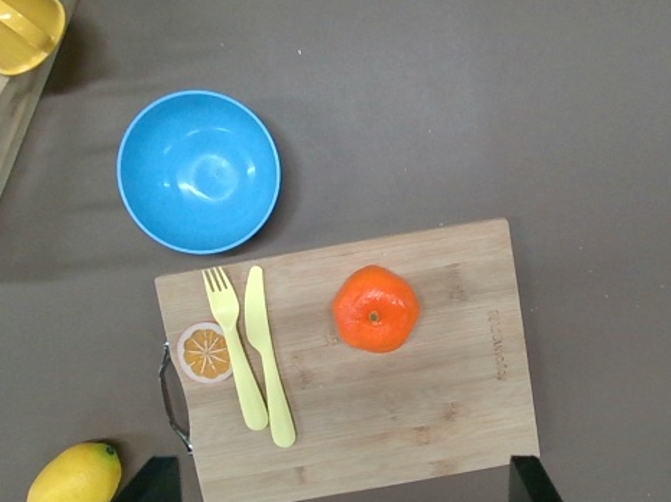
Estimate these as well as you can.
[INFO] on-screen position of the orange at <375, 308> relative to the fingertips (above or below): above
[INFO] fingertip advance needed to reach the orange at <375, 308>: 0.296 metres
